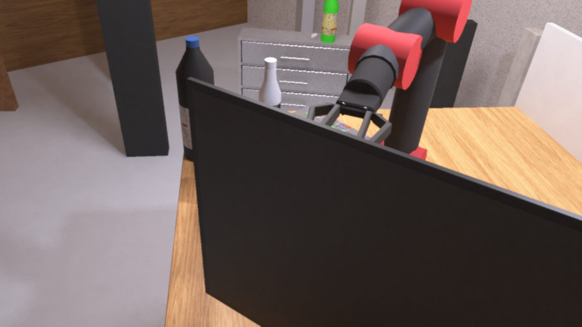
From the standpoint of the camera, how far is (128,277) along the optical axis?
6.111ft

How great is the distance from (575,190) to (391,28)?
71.7cm

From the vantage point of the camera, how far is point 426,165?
0.382 m

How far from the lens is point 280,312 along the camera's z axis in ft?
2.020

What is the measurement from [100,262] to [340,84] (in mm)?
1470

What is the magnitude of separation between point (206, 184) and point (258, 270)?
0.138m

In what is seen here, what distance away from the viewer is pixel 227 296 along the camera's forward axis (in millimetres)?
677

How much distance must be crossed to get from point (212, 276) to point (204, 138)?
24.8cm

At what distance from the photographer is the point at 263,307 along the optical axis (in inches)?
24.99

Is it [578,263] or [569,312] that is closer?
[578,263]

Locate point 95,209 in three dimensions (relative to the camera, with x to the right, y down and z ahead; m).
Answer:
(-0.969, 0.230, 2.190)

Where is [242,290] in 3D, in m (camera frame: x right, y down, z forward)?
(-0.070, 0.186, 0.645)

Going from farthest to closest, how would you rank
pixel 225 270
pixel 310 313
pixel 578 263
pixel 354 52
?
pixel 354 52 → pixel 225 270 → pixel 310 313 → pixel 578 263

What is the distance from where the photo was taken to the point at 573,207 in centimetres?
106.6

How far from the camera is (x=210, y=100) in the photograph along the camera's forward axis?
19.29 inches

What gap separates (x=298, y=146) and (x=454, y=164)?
2.815 ft

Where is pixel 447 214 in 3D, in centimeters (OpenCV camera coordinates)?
(13.8, 4.5, 39.2)

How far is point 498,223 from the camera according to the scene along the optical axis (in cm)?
36.9

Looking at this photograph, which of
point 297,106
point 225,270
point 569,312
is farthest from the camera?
point 297,106

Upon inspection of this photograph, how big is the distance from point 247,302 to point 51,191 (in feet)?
6.609

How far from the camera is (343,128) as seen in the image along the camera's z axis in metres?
1.137

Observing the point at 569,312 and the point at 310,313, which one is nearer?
the point at 569,312

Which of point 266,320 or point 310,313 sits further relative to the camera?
point 266,320
